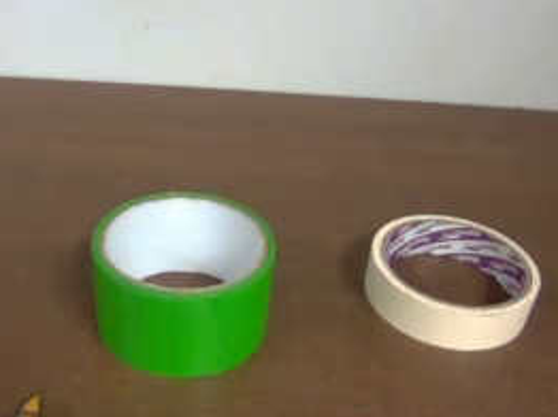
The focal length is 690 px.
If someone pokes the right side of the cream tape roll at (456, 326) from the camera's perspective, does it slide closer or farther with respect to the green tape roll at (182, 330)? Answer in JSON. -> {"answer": "closer"}
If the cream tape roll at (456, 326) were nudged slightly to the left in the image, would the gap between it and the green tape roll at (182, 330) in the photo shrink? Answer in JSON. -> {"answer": "yes"}
